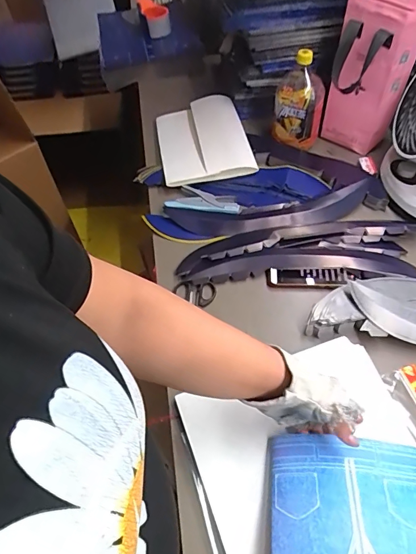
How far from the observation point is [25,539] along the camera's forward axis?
0.541 ft

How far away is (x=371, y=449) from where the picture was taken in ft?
1.682

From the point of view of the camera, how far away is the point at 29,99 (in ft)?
6.604

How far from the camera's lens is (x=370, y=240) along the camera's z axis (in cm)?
78.6

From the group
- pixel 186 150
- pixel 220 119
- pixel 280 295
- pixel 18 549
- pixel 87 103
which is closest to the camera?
pixel 18 549

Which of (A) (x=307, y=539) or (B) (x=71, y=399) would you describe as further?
(A) (x=307, y=539)

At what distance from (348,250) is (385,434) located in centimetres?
35.0

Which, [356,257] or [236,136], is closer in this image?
[356,257]

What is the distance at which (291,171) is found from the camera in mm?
899

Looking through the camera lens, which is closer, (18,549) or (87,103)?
(18,549)

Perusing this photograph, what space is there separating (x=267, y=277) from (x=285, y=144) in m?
0.390

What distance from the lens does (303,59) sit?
33.89 inches

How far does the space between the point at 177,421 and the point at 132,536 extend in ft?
1.250

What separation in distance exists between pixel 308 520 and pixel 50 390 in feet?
1.294

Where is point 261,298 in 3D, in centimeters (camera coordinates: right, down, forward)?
(9.8, 4.0, 73.8)

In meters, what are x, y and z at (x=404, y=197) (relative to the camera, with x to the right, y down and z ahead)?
(0.392, -0.157, 0.815)

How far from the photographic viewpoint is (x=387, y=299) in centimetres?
65.7

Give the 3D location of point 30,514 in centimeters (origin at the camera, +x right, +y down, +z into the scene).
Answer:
(-7.4, 10.0, 17.0)

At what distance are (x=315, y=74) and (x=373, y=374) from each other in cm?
64.6

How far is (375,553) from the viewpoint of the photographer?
419 millimetres

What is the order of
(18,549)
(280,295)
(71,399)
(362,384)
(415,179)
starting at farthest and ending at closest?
1. (415,179)
2. (280,295)
3. (362,384)
4. (71,399)
5. (18,549)

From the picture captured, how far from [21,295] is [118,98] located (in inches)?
70.68

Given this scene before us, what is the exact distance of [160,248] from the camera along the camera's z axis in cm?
84.1
